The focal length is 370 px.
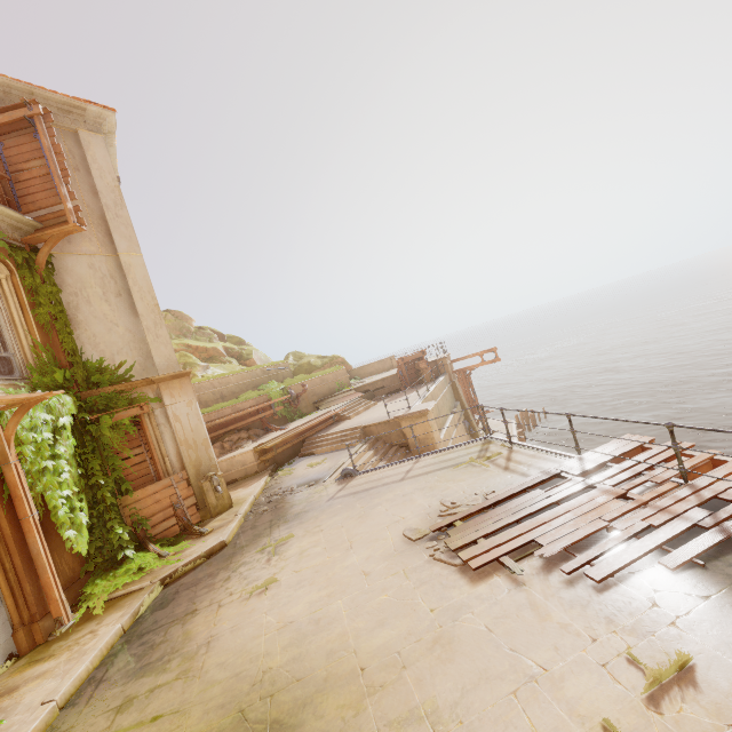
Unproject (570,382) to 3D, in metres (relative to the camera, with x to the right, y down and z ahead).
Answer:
(26.37, 2.14, 47.28)

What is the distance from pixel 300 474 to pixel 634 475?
10449 millimetres

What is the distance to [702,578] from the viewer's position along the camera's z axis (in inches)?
154

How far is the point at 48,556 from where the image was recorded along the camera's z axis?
23.3 ft

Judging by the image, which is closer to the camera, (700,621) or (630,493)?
(700,621)

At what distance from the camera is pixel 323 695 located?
3957mm

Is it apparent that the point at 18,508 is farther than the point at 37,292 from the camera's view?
No

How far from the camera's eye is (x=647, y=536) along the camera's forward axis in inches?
182

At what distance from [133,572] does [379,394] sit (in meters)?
17.0

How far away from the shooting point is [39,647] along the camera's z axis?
657cm

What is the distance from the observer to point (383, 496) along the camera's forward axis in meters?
8.87

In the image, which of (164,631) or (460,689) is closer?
(460,689)

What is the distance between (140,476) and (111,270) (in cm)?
606

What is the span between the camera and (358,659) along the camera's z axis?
14.1 feet

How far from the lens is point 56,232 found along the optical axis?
927 centimetres

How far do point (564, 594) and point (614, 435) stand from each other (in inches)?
1104

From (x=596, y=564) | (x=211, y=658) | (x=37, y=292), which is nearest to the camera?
(x=596, y=564)

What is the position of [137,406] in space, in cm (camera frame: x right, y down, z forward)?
(-644, 115, 1033)

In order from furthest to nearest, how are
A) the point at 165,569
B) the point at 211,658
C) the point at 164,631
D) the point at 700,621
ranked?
the point at 165,569, the point at 164,631, the point at 211,658, the point at 700,621

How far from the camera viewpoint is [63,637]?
6668mm

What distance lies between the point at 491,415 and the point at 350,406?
28.0 metres

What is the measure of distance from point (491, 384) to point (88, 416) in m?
61.4

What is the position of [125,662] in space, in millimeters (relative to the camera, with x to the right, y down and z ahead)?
(-3705, 4568, 5633)
